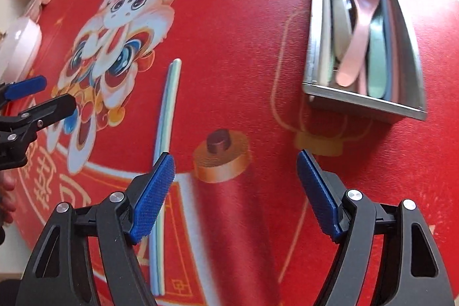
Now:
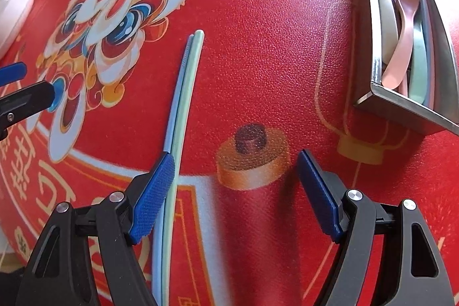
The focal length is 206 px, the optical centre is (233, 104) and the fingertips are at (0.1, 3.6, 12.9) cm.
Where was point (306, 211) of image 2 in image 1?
[269, 200]
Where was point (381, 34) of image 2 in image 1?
[332, 35]
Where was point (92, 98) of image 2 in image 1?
[101, 120]
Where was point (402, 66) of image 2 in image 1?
[355, 62]
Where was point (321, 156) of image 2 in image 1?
[278, 151]
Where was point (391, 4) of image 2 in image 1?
[347, 4]
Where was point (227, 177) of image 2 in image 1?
[202, 173]
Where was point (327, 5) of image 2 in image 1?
[285, 18]
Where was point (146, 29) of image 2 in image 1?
[138, 61]
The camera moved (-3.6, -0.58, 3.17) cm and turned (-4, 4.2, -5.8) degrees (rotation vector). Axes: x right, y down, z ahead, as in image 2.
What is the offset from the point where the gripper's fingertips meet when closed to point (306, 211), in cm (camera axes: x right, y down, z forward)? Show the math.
Match in image 1: (269, 200)
Lens distortion: too large to triangulate
Depth ≈ 11.0 cm
Right of the camera ≈ 4.6 cm
Down from the camera ≈ 6.7 cm
Offset = (right, down, depth) − fingertips = (4.6, 6.7, 11.0) − (0.1, 3.6, 12.9) = (4.5, 3.1, -1.9) cm
Is that point where the fingertips would close? no
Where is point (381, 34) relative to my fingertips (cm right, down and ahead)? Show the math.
Match in image 1: (332, 35)
Lens distortion: too large to triangulate
Depth ≈ 12.5 cm
Right of the camera ≈ 11.8 cm
Down from the camera ≈ -5.7 cm
Offset = (right, down, depth) − fingertips = (11.8, -5.7, 12.5) − (0.1, 3.6, 12.9) = (11.7, -9.3, -0.4) cm
Is that point where the fingertips would close? no
